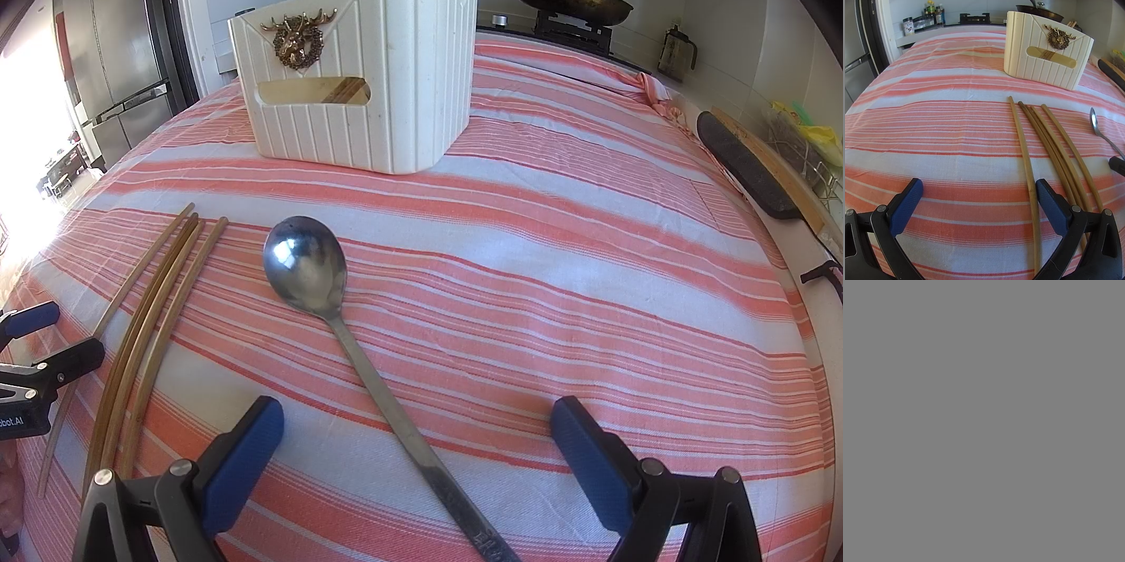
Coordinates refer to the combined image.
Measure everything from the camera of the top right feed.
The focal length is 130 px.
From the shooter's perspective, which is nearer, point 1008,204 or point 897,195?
point 897,195

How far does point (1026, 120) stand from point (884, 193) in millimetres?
174

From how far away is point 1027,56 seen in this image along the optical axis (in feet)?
0.593

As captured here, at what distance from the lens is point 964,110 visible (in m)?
0.159

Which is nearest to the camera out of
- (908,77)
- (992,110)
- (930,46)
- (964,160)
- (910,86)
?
(964,160)

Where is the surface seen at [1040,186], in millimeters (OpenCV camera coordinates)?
(46, 38, 97)

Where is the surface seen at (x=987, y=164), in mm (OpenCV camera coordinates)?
(2, 22, 119)

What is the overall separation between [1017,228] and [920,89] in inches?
8.92

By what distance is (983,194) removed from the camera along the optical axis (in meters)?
0.103

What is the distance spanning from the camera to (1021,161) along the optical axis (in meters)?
0.122

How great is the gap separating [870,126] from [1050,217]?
239mm

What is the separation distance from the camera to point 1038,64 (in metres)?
0.186

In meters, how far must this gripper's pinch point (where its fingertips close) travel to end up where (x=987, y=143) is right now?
0.035

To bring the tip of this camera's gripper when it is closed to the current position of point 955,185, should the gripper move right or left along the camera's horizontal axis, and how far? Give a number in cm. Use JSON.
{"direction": "left", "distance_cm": 1.8}

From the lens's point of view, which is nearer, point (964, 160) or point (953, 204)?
point (953, 204)

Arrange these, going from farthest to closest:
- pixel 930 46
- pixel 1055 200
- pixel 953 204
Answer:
1. pixel 930 46
2. pixel 953 204
3. pixel 1055 200

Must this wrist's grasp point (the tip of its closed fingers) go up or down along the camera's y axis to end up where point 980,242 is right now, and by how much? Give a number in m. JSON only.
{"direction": "down", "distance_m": 0.040}

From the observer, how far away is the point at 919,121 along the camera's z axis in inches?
5.81

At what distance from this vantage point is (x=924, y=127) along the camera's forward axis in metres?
0.143

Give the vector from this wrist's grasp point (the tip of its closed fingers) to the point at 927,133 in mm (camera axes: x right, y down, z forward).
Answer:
(-57, -45, 8)

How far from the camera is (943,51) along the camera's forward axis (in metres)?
0.311

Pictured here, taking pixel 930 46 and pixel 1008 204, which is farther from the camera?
pixel 930 46

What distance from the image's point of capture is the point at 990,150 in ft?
0.419

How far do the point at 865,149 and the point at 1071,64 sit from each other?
1.127 ft

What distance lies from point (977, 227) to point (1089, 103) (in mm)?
274

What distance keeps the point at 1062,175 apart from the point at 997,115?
98 mm

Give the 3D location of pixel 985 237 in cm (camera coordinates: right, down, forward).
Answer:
(0.1, 7.4, 8.2)
